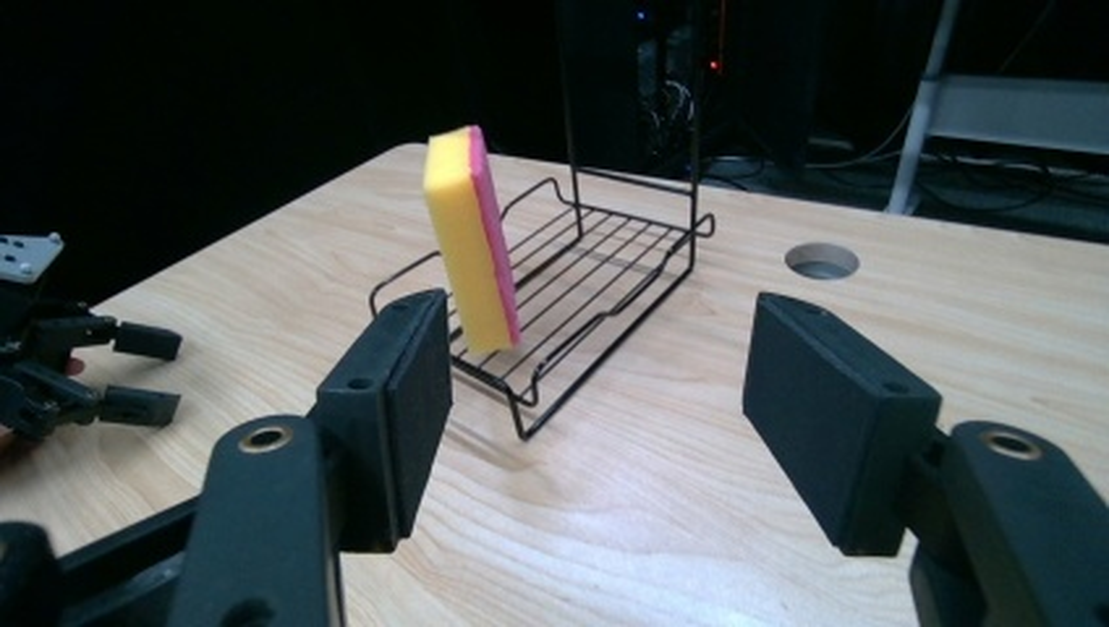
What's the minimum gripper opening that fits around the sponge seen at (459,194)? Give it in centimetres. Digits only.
3.0

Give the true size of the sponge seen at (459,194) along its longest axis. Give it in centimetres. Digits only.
12.2

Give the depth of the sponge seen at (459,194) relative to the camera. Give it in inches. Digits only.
10.5

